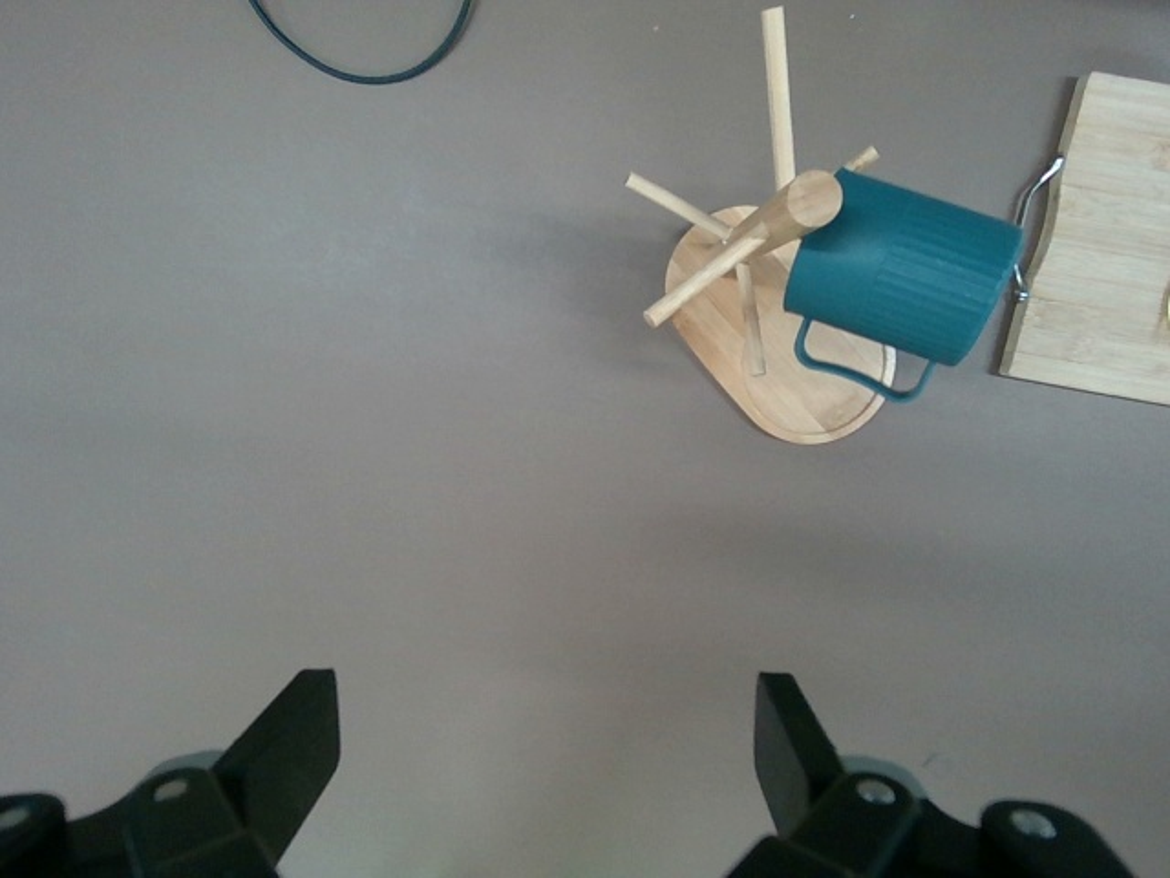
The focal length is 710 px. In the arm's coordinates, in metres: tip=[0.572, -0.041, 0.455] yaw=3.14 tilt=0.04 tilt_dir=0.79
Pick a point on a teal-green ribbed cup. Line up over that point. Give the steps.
Teal-green ribbed cup: pixel (907, 273)
Where the gripper would land: (596, 455)
Gap right in the image ~ 0.160 m
Gap up in the image ~ 0.121 m
Image right, in the arm's axes = (cos(yaw), sin(yaw)) = (cos(3.14), sin(3.14)) = (-1.000, 0.002)
Image up, in the arm's axes = (-sin(yaw), cos(yaw)) = (-0.002, -1.000)
Move = gap right * image right + gap up * image up = 0.160 * (-1.000, 0.002) + 0.121 * (-0.002, -1.000) = (-0.160, -0.121) m
New position = tip + move = (0.572, -0.041) + (-0.160, -0.121) = (0.412, -0.162) m
Distance to move = sqrt((-0.160)**2 + (-0.121)**2) = 0.201 m
Lined up to begin with (within 0.02 m)? 0.201 >= 0.02, so no
